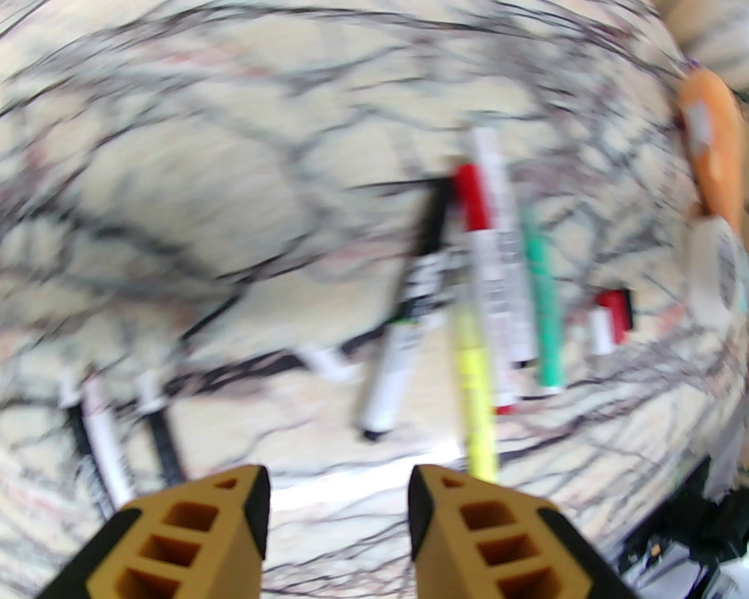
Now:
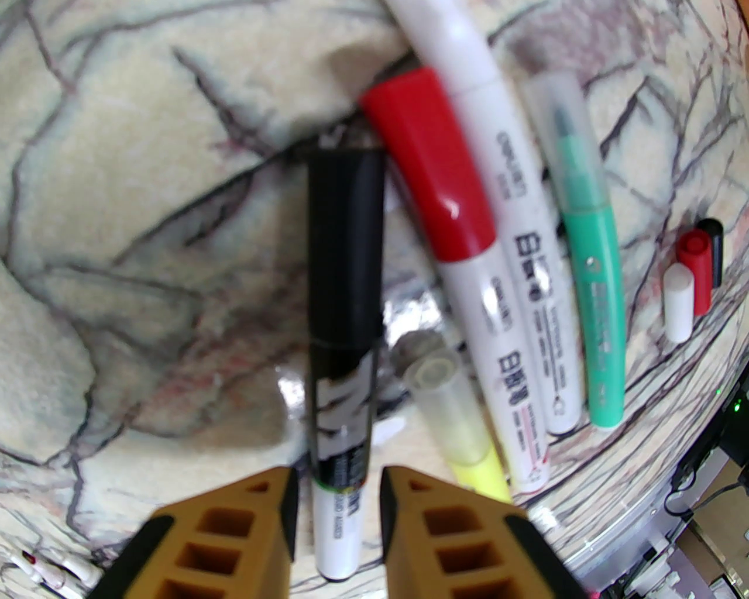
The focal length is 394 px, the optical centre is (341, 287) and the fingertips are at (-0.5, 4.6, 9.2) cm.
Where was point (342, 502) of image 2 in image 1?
[404, 335]
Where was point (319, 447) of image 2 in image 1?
[406, 292]
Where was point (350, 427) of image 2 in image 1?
[426, 282]
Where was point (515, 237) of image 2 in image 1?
[500, 232]
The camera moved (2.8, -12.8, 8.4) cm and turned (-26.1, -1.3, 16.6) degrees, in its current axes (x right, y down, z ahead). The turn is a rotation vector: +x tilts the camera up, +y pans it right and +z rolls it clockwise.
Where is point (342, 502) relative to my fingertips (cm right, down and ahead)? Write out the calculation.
Same point in image 1: (404, 335)
Lens distortion: too large to triangulate
Depth ≈ 9.3 cm
Right of the camera ≈ 0.0 cm
Down from the camera ≈ 5.8 cm
Offset = (right, down, depth) − fingertips = (0.0, 5.8, 9.3) − (-0.5, 4.6, 9.2) = (0.5, 1.2, 0.1) cm
Would the fingertips close on that exact spot? maybe
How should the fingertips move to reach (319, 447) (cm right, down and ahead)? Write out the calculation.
Same point in image 1: (406, 292)
Lens distortion: small
Without the rotation = (406, 292) rotated by (26.1, 1.3, -16.6) degrees = (394, 79)
Parallax in y = 79 − 447 = -368 px
Pixels from centre = 79 − 287 = -208 px
Depth = (focal length × move down − pixels from centre × move ahead) / parallax = (394 × (-12.8) − (-208) × 8.4) / (-368) = (-5043.2 − (-1747.2)) / (-368) = -3296 / (-368) = 9.0 cm
Right of the camera ≈ -0.5 cm
Down from the camera ≈ 3.9 cm
Offset = (right, down, depth) − fingertips = (-0.5, 3.9, 9.0) − (-0.5, 4.6, 9.2) = (0.0, -0.7, -0.2) cm
Would the fingertips close on that exact spot? yes
